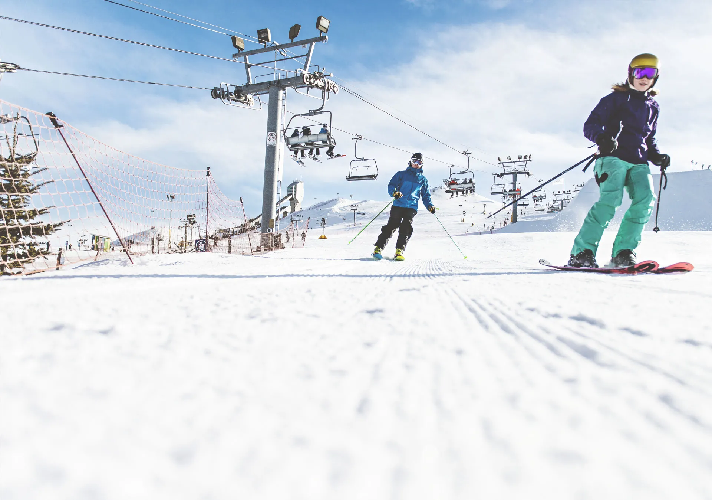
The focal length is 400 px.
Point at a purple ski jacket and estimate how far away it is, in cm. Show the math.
Pixel: (631, 121)
Edge pixels: (601, 99), (658, 154)
Size in pixels = √((658 − 601)² + (154 − 99)²) = 79 px
Real size ≈ 60.6 cm
Depth = focal length × real size / size in pixels = 400 × 60.6 / 79 = 306.8 cm
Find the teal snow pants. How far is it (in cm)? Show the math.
Pixel: (614, 199)
Edge pixels: (595, 254), (634, 164)
Size in pixels = √((634 − 595)² + (254 − 164)²) = 98 px
Real size ≈ 74.3 cm
Depth = focal length × real size / size in pixels = 400 × 74.3 / 98 = 303.3 cm
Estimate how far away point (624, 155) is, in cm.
304.5
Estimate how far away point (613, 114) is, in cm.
307.7
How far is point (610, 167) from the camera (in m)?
3.032
